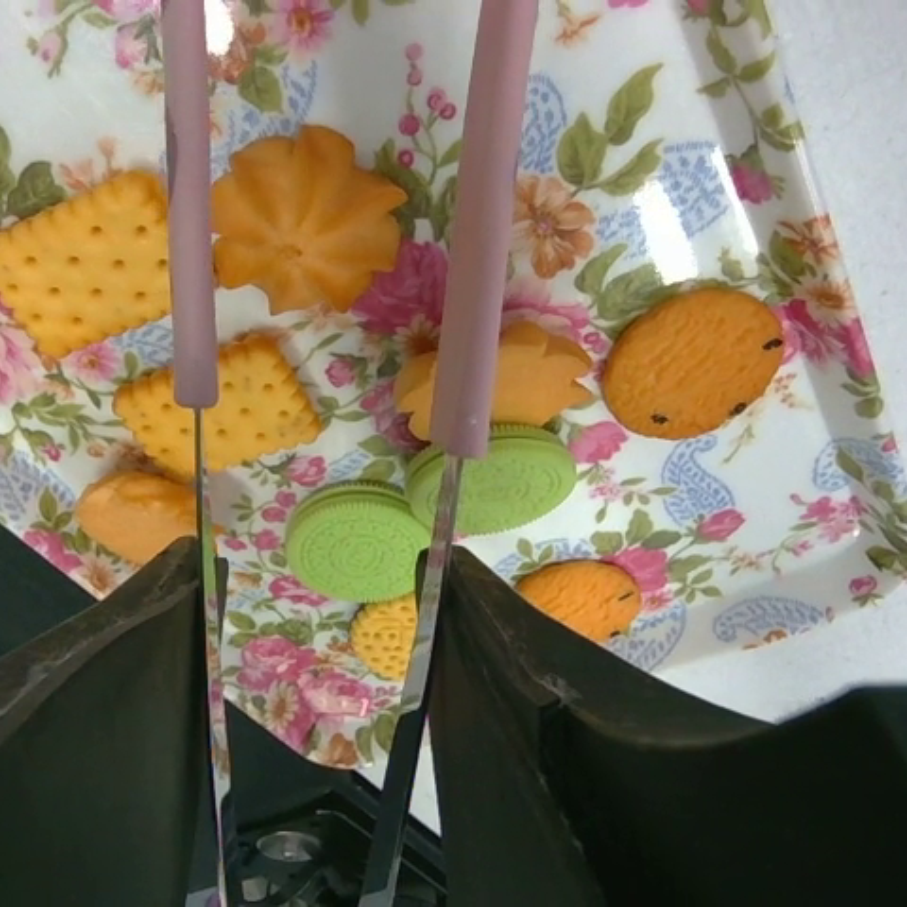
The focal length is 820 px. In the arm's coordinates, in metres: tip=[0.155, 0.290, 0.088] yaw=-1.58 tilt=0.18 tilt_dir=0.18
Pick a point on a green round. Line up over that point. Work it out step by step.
Green round: pixel (359, 537)
Spot straight below the gripper: (331, 343)
Offset right in the picture ≈ 0.009 m
Offset up in the picture ≈ -0.061 m
Picture right, in the arm's axes = (cos(yaw), sin(yaw)) = (cos(-1.58), sin(-1.58)) = (-0.009, -1.000)
Picture up, in the arm's axes = (-sin(yaw), cos(yaw)) = (1.000, -0.009)
Move = offset right × picture right + offset up × picture up = 0.009 × (-0.009, -1.000) + (-0.061) × (1.000, -0.009) = (-0.061, -0.008) m
New position = tip + move = (0.155, 0.290) + (-0.061, -0.008) = (0.094, 0.282) m
Length of the move = √((-0.061)² + (-0.008)²) = 0.062 m
Lined up already (within 0.02 m)? 0.062 ≥ 0.02, so no
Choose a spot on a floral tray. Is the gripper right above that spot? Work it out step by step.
Floral tray: pixel (754, 514)
Spot straight below the gripper: (331, 343)
Offset right in the picture ≈ 0.125 m
Offset up in the picture ≈ -0.058 m
Picture right, in the arm's axes = (cos(yaw), sin(yaw)) = (cos(-1.58), sin(-1.58)) = (-0.009, -1.000)
Picture up, in the arm's axes = (-sin(yaw), cos(yaw)) = (1.000, -0.009)
Move = offset right × picture right + offset up × picture up = 0.125 × (-0.009, -1.000) + (-0.058) × (1.000, -0.009) = (-0.059, -0.124) m
New position = tip + move = (0.155, 0.290) + (-0.059, -0.124) = (0.096, 0.166) m
Length of the move = √((-0.059)² + (-0.124)²) = 0.137 m
Lined up (within 0.02 m)? 0.137 ≥ 0.02, so no
